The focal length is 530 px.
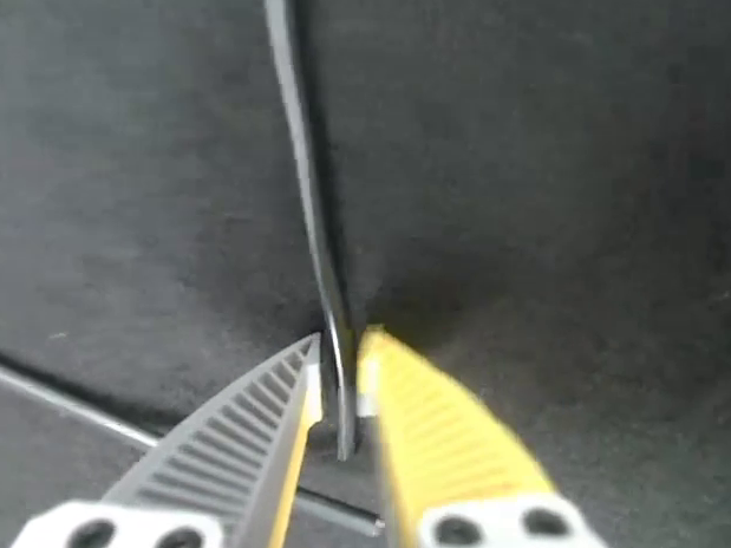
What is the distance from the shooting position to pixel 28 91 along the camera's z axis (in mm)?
130

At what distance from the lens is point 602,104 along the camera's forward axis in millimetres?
123

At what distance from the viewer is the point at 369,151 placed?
13.1cm

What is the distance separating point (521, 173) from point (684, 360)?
7.2 centimetres

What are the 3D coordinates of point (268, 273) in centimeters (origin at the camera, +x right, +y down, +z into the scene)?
(-2.7, 0.0, 14.6)

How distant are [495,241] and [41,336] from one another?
13.4cm

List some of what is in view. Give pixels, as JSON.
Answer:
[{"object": "thin black cable", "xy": [308, 190]}]

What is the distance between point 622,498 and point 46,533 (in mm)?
162

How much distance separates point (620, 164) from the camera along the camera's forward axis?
12.9cm

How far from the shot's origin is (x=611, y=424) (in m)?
0.16

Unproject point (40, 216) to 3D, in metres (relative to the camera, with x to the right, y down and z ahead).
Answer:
(-0.087, -0.015, 0.143)

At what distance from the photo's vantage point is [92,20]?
0.404 feet

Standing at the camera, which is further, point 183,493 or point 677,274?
point 677,274

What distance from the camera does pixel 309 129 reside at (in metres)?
0.13

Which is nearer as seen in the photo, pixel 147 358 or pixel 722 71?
pixel 722 71

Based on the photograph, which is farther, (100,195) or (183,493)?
(100,195)

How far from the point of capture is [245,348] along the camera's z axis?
0.16 metres

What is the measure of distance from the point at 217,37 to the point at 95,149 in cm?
4.4
